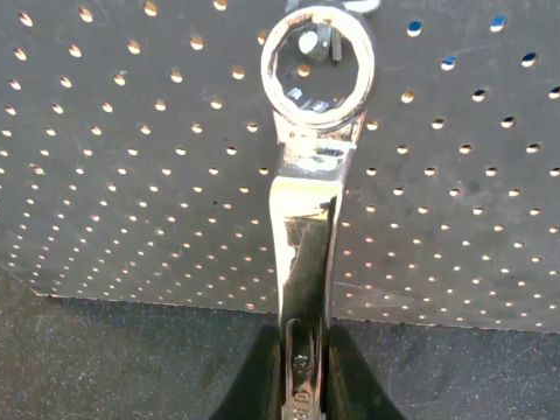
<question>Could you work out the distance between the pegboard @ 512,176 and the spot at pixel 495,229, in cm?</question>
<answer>Measured point to point, the pegboard @ 512,176 and the spot at pixel 495,229 are 3.7 centimetres apart.</answer>
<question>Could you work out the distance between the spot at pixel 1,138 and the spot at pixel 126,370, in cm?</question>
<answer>Measured point to point, the spot at pixel 1,138 and the spot at pixel 126,370 are 19.2 centimetres apart.</answer>
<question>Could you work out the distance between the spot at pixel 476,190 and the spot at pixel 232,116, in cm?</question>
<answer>Measured point to point, the spot at pixel 476,190 and the spot at pixel 232,116 are 11.6 centimetres apart.</answer>
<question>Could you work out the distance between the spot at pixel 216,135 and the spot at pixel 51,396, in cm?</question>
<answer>Measured point to point, the spot at pixel 216,135 and the spot at pixel 51,396 are 26.1 centimetres apart.</answer>
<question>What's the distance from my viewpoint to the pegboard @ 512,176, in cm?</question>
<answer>The depth of the pegboard @ 512,176 is 16.2 centimetres.</answer>
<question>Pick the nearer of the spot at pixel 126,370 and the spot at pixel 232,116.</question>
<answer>The spot at pixel 126,370 and the spot at pixel 232,116 differ in depth, and the closer of them is the spot at pixel 232,116.</answer>
